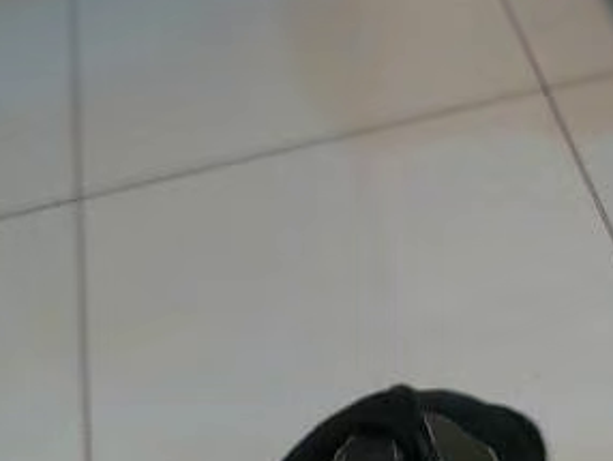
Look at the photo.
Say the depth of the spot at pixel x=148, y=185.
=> I'd estimate 37.2 in.
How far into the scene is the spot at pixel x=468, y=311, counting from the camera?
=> 31.5 in.
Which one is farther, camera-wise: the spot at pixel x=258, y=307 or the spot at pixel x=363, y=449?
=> I'd go with the spot at pixel x=258, y=307.
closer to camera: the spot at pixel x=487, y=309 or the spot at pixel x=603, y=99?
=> The spot at pixel x=487, y=309 is closer to the camera.
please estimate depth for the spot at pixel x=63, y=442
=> Depth: 31.4 in.
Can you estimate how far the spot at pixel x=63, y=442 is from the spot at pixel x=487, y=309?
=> About 16.2 in.
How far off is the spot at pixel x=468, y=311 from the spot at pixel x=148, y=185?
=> ~14.6 in
